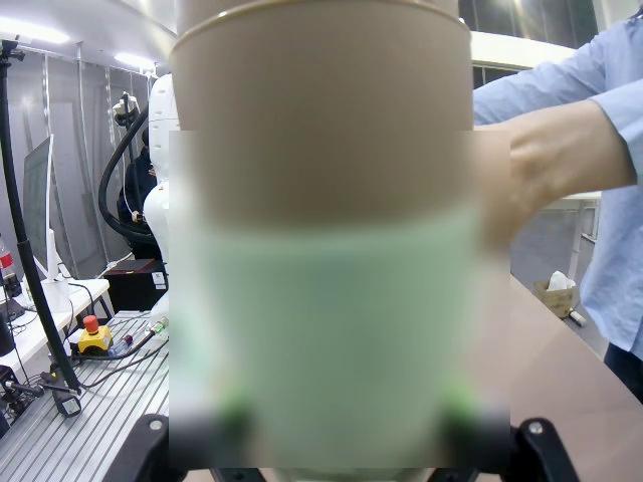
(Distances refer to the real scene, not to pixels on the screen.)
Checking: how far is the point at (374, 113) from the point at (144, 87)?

around 19.2 ft

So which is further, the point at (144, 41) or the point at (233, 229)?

the point at (144, 41)

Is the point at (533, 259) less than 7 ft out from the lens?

no

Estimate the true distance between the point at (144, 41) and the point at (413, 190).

around 15.8 ft

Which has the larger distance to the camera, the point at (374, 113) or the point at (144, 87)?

the point at (144, 87)

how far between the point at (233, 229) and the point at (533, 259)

around 12.0 ft

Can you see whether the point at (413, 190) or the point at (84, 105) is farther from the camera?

the point at (84, 105)

